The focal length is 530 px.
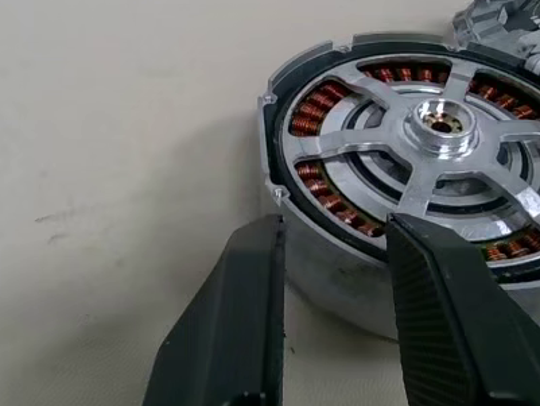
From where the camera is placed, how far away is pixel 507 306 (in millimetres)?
66

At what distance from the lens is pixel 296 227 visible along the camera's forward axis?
4.39 inches

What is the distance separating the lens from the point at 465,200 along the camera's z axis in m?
0.12

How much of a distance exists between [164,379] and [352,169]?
73mm

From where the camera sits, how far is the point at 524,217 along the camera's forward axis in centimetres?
11.4

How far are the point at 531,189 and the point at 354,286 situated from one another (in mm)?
46

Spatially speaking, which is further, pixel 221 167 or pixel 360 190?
pixel 221 167

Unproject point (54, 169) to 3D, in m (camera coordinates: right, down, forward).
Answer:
(-0.061, -0.010, 0.152)

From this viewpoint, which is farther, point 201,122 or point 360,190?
point 201,122

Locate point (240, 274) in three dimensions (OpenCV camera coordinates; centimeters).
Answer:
(-0.4, 1.0, 7.5)

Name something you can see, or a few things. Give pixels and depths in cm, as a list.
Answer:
- spoked rotor (445,149): 11.9 cm
- motor housing (450,178): 11.8 cm

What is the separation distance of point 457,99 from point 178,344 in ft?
0.33

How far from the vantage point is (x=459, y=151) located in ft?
0.39

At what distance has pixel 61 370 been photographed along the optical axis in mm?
114

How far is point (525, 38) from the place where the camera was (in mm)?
154

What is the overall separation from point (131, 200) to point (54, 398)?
0.178 feet

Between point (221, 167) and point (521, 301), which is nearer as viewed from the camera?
point (521, 301)

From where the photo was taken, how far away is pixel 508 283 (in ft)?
0.34
